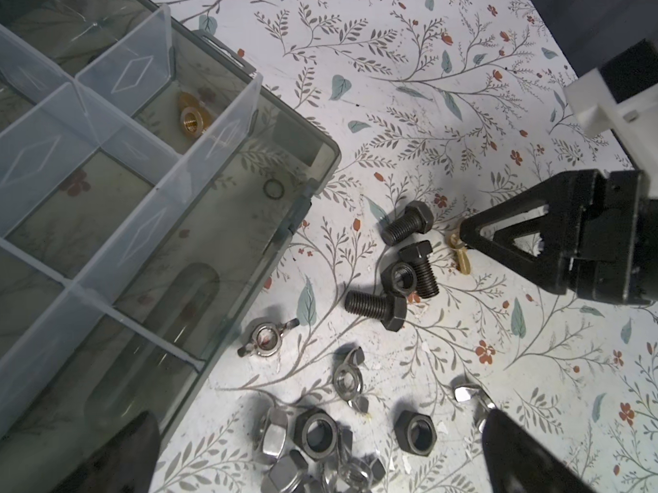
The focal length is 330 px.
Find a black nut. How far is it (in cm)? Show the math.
Pixel: (415, 431)
Edge pixels: (394, 427), (436, 439)
Size in pixels = sqrt((436 - 394)^2 + (439 - 427)^2) = 44 px
Real size ≈ 2.8 cm
Depth = focal length * real size / size in pixels = 330 * 2.8 / 44 = 21.0 cm
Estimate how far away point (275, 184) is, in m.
0.241
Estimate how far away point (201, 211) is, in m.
0.217
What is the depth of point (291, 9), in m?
0.301
